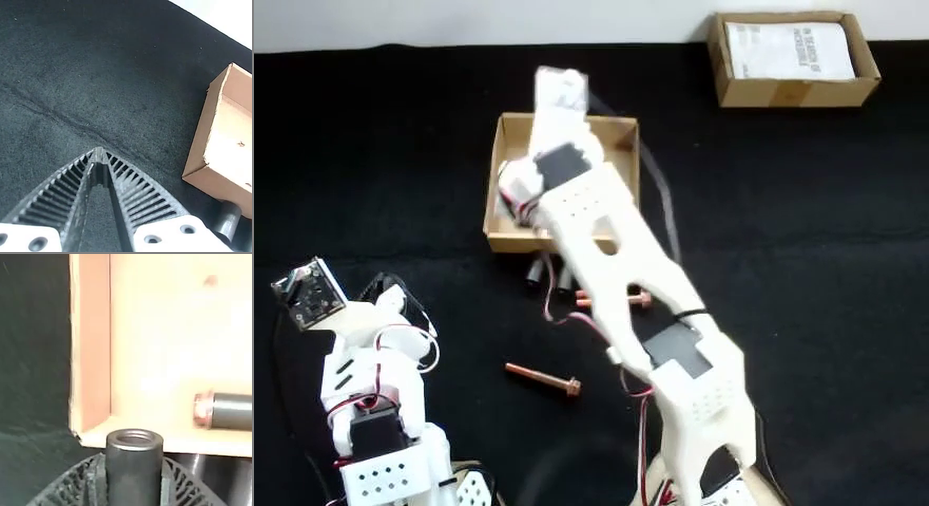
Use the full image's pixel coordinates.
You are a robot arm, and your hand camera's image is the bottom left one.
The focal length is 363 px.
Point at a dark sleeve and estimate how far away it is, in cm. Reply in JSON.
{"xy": [133, 497], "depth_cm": 12.3}
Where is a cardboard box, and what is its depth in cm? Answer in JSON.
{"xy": [89, 328], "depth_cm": 19.4}
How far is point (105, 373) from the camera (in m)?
0.218
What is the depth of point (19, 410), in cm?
26.3
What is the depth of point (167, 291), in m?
0.217
